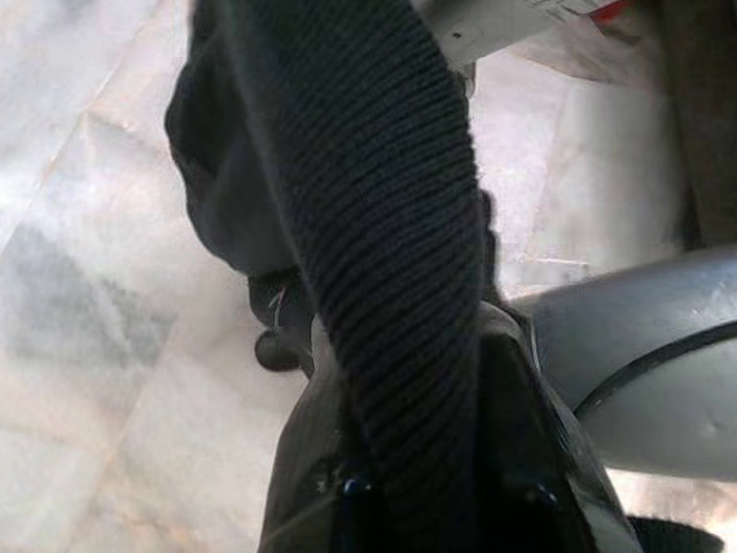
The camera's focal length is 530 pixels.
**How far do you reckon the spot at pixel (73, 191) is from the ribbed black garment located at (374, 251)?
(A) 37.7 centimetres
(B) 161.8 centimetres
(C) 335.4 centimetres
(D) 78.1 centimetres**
(D) 78.1 centimetres

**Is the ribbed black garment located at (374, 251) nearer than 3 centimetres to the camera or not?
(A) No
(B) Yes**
(A) No

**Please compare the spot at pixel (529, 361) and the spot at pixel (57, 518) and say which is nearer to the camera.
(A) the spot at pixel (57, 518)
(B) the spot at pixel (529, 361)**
(B) the spot at pixel (529, 361)

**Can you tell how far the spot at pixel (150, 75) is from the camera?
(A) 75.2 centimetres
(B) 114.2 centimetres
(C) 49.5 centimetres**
(A) 75.2 centimetres

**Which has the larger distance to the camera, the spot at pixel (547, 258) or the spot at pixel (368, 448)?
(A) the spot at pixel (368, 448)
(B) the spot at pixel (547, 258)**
(B) the spot at pixel (547, 258)

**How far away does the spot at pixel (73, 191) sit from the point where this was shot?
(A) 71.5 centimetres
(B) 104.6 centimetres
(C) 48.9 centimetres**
(A) 71.5 centimetres

